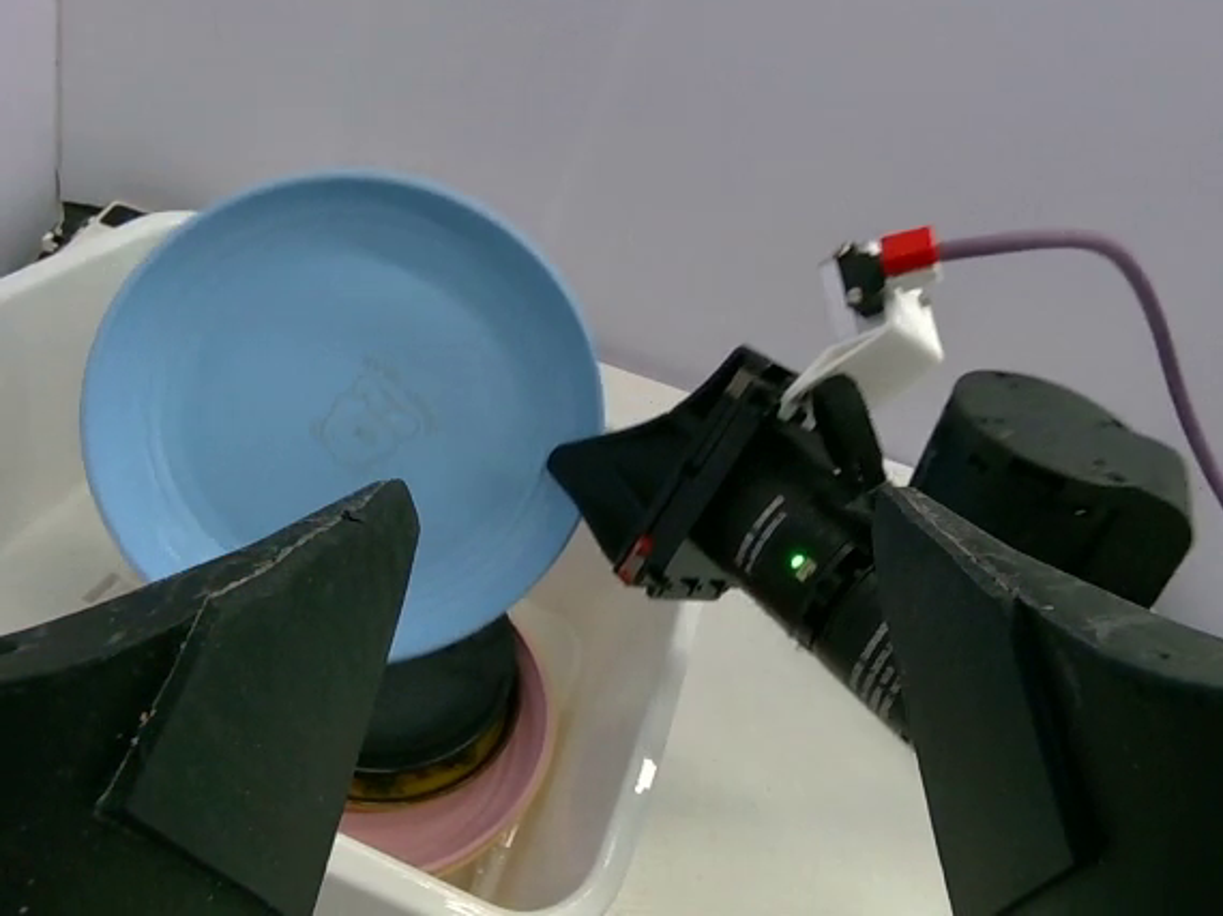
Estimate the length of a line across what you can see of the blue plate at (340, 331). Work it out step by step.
Real size ≈ 18.0 cm
Opposite edges: (104, 320), (544, 465)
Size in the image = √((544 − 104)² + (465 − 320)²) = 463 px
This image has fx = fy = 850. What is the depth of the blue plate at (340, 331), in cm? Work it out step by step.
Distance = focal length × real size / size in the image = 850 × 18.0 / 463 = 33.0 cm
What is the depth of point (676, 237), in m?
0.743
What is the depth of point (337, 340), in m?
0.352
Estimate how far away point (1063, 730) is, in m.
0.077
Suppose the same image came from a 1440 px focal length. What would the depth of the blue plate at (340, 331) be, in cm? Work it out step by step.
Distance = focal length × real size / size in the image = 1440 × 18.0 / 463 = 56.0 cm
